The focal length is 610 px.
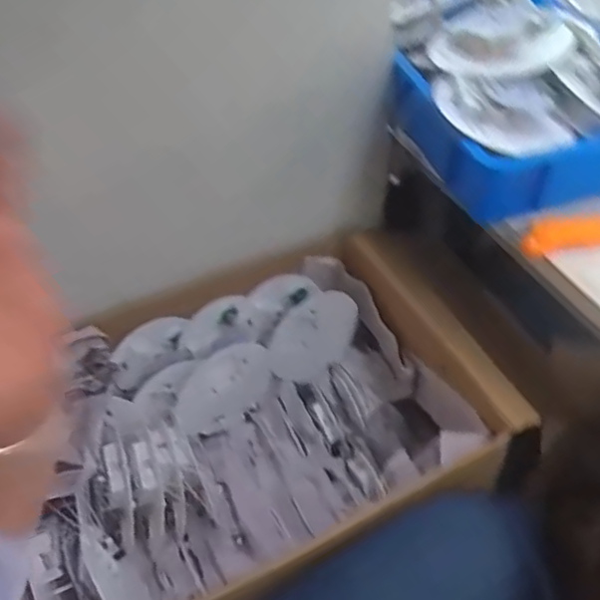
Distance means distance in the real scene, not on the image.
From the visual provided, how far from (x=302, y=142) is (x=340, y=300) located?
271 millimetres

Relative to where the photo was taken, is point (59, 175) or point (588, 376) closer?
point (59, 175)

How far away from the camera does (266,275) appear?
86.8 cm

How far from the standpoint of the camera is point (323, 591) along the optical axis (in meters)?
0.528

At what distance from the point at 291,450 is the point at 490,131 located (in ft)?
1.554

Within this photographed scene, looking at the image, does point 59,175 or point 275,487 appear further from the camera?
point 275,487

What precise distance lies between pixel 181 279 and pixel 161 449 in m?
0.218

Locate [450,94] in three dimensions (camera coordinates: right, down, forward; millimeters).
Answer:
(158, -216, 636)

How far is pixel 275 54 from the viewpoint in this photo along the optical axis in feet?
1.487

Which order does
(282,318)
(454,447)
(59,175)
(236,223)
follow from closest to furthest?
(59,175)
(454,447)
(236,223)
(282,318)

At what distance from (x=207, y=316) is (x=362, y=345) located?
0.247m

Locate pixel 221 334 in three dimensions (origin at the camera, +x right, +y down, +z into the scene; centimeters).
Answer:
(-11.3, 5.0, 87.4)

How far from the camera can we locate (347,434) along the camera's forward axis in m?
0.864

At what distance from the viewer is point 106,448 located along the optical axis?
0.694m

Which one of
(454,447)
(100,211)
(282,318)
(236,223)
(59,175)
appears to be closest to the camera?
(59,175)

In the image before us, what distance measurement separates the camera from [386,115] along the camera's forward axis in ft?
2.473

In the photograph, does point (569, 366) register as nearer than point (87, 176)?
No

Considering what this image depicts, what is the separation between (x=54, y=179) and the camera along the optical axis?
0.432 m

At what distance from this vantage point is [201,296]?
32.66 inches

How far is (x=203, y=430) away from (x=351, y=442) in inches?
8.16

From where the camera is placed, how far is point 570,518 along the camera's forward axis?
3.069 feet

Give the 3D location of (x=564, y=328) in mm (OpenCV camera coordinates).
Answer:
(385, 41, 880)

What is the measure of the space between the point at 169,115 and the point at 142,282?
0.417 meters
